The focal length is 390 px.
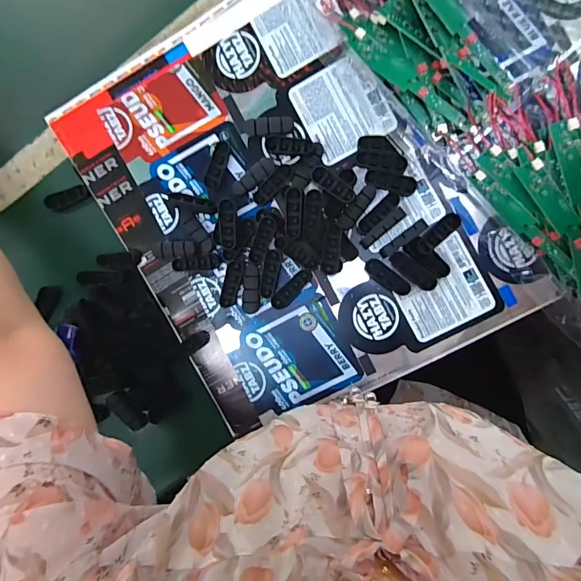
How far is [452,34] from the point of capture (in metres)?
0.35

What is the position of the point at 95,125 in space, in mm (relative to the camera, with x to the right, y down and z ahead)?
(-197, -167, 392)

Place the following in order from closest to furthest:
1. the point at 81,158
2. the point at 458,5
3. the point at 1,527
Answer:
the point at 1,527
the point at 458,5
the point at 81,158

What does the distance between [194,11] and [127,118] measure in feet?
0.42

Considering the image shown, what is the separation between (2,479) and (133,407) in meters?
0.18

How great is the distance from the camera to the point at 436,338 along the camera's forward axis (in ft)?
1.20

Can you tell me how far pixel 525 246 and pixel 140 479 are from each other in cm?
39.0

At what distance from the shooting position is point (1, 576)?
20.4cm

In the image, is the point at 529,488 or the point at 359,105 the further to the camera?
the point at 359,105

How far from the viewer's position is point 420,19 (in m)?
0.34

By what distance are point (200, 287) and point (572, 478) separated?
1.085 feet

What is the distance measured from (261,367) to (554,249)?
291 millimetres

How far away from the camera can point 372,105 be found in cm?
37.2

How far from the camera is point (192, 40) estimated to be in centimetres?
38.3

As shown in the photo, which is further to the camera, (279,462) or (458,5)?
(458,5)

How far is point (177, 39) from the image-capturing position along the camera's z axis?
0.38 m

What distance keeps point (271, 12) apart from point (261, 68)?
0.169 ft

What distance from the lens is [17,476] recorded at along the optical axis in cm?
23.8

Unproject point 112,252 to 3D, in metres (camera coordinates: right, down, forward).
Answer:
(-0.188, -0.040, 0.410)

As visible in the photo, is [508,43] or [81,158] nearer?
[508,43]

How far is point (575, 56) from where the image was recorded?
0.35m

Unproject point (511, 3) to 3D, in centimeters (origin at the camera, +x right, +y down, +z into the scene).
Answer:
(20.2, -26.1, 35.4)

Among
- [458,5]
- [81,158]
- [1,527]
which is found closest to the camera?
[1,527]
